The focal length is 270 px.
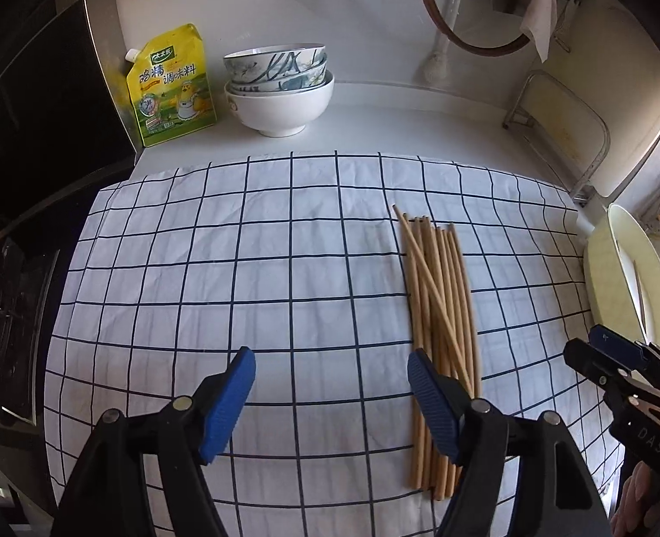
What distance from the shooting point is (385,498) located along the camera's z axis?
0.130 meters

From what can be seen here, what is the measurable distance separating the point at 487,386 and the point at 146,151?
0.514m

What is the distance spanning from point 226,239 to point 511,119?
561mm

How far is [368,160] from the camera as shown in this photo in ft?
0.876

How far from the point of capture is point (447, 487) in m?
0.130

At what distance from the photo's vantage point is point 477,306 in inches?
8.20

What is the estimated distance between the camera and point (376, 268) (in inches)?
8.68

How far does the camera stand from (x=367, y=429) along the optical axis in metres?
0.157

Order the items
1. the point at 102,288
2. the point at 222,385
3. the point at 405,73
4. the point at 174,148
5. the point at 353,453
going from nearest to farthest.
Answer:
the point at 222,385 → the point at 353,453 → the point at 102,288 → the point at 174,148 → the point at 405,73

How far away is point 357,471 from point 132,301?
23.2 centimetres

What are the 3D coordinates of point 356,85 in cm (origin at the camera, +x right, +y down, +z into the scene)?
(4.0, -28.7, 34.6)

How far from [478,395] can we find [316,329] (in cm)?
13.8

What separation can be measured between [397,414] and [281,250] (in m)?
0.160

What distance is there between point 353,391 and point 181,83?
432 millimetres

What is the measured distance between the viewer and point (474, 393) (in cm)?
16.8

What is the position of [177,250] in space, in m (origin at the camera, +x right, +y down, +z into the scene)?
(-0.142, -0.018, 0.221)

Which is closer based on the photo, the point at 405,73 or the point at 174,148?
the point at 174,148

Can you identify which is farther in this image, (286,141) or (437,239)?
(286,141)

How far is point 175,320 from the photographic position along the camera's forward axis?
7.42 inches

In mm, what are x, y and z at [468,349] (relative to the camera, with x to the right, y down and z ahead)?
(110, 63, 183)

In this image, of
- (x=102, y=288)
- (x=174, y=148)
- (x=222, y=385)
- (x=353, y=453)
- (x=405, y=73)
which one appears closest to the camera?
(x=222, y=385)

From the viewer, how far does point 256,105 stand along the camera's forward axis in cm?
24.1
